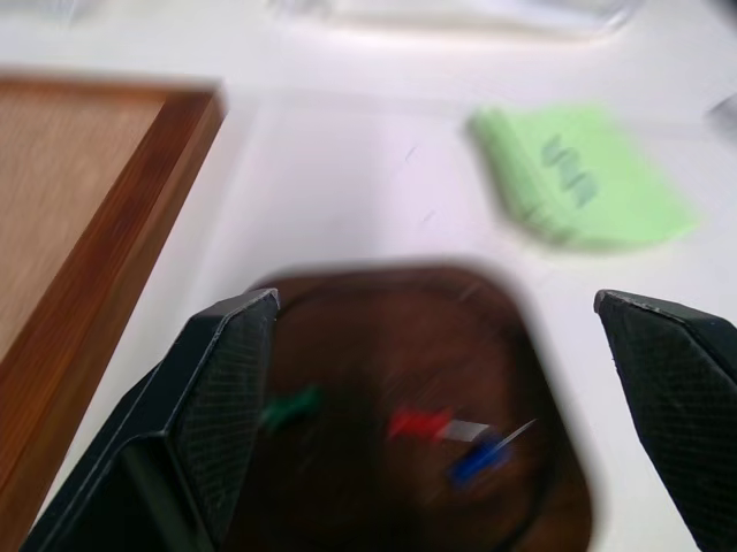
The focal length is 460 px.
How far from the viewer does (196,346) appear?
0.069m

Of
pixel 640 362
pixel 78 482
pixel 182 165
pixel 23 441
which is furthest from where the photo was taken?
pixel 182 165

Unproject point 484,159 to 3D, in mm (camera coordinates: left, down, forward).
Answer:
(-58, -55, 215)

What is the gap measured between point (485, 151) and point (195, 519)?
20.1cm

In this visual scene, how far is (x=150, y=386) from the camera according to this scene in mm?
63

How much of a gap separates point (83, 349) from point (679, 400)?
0.141 meters

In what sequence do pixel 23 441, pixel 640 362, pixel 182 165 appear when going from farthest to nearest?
pixel 182 165, pixel 23 441, pixel 640 362

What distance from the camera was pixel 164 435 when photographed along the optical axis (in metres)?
0.056

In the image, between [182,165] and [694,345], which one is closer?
[694,345]

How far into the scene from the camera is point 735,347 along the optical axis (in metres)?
0.068

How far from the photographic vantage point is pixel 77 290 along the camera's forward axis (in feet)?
0.453

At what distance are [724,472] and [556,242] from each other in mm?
126

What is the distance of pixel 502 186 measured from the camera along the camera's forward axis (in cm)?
20.3

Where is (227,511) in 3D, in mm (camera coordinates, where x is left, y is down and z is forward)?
(21, 36, 69)

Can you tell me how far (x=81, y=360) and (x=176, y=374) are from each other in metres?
0.081

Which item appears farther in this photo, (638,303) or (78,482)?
(638,303)

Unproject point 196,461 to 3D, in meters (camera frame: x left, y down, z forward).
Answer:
(0.022, 0.025, 0.061)

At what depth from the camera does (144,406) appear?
6.1 centimetres

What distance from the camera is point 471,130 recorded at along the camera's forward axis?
228 mm

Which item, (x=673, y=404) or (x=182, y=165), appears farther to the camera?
(x=182, y=165)

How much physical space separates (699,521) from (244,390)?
2.94 inches

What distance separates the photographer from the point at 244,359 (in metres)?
0.079
